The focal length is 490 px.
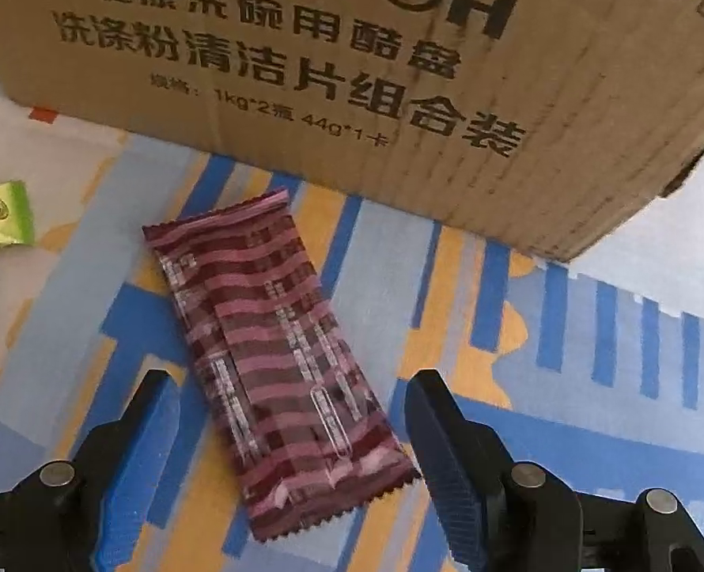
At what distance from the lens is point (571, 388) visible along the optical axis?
0.15 m

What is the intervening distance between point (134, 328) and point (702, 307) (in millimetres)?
216

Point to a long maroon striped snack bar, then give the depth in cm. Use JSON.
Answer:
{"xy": [277, 367], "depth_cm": 12.8}

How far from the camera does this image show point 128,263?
141 mm

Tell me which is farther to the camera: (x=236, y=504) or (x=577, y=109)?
(x=236, y=504)

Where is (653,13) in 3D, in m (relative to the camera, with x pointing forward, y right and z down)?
(0.066, 0.057, -0.048)

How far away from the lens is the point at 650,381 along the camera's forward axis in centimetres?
15.1

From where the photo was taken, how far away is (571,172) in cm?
11.6

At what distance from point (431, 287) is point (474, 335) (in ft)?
0.07

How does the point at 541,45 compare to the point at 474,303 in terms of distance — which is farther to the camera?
the point at 474,303

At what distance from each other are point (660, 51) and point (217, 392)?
13.2 cm

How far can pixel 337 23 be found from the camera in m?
0.09

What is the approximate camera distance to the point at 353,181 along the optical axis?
152 millimetres

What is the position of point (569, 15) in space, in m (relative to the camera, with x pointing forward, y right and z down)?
(0.075, 0.043, -0.049)

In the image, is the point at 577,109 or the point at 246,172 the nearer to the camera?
the point at 577,109

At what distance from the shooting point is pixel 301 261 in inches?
5.57

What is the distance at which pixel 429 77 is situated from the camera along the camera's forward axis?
0.10 m

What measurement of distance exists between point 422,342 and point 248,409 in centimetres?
5.5
